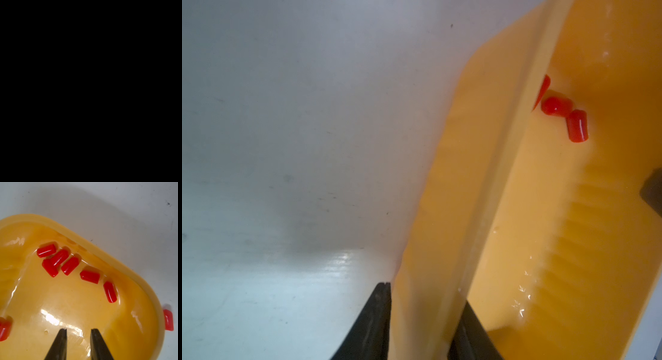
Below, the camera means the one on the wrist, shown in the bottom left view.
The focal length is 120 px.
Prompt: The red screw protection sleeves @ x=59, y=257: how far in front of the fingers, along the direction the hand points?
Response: 7.4 centimeters

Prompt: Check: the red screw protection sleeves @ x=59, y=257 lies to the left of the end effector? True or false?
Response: true

